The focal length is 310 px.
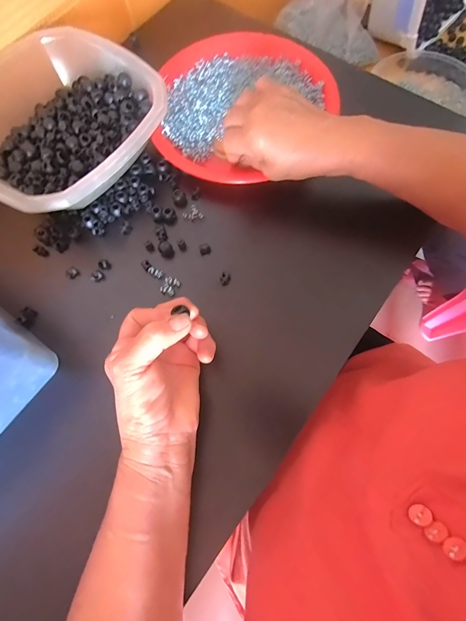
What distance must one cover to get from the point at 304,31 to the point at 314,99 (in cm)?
39.1

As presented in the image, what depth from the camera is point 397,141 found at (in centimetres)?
28.8

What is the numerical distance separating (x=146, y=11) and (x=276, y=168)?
0.369m

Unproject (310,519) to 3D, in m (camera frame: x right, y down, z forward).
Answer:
(0.057, 0.153, 0.230)

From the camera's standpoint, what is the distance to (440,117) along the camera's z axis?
41.2cm

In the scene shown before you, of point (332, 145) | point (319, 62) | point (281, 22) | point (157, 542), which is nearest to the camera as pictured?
point (157, 542)

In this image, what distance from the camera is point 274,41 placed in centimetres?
41.1

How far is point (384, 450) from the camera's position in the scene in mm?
234

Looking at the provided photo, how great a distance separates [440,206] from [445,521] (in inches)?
10.76

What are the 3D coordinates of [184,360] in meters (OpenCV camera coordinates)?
(-0.044, 0.046, 0.286)

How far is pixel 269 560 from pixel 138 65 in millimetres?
489

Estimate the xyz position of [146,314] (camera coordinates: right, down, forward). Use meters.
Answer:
(-0.077, 0.003, 0.279)

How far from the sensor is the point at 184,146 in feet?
1.248

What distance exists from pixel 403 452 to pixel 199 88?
0.460 m

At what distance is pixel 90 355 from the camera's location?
1.187 ft

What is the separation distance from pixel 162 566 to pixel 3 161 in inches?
16.33

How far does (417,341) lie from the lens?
1.067m

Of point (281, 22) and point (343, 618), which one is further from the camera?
point (281, 22)

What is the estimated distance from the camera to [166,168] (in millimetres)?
376

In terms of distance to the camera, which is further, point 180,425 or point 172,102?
point 172,102

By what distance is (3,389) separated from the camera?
10.37 inches

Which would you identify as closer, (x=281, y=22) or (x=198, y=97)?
(x=198, y=97)

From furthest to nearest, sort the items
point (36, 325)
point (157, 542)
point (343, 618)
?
point (36, 325), point (157, 542), point (343, 618)
